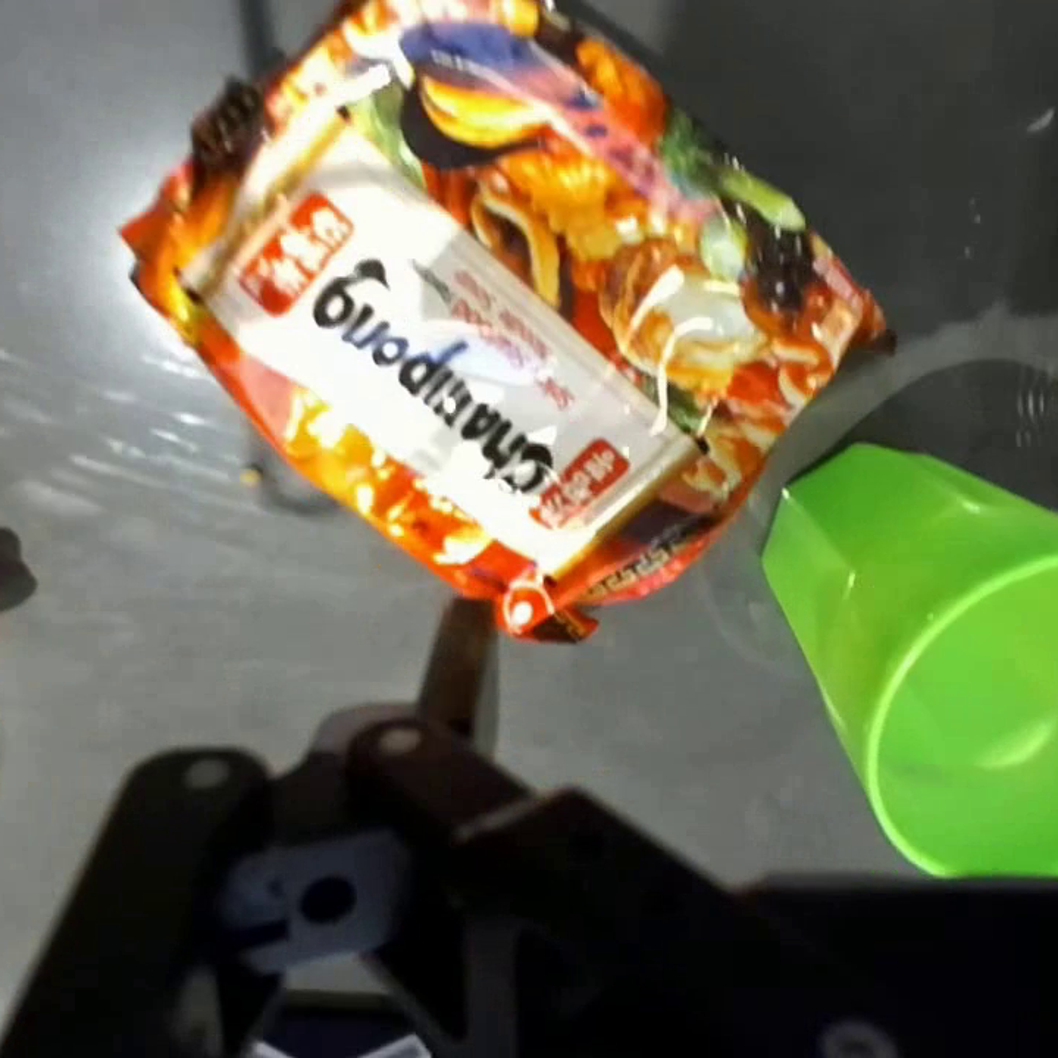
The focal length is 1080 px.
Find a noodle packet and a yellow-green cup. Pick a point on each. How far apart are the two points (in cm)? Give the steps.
Noodle packet: at (516, 313), depth ≈ 26.0 cm
Yellow-green cup: at (941, 582), depth ≈ 23.6 cm
Offset across the image ≈ 11.4 cm
Depth offset = 26.0 - 23.6 = 2.4 cm
Straight-line distance = √(offset across the image² + depth offset²) = √(11.4² + 2.4²) = 11.6 cm
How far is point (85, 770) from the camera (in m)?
0.329
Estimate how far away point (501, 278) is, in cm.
25.5
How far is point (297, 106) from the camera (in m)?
0.235
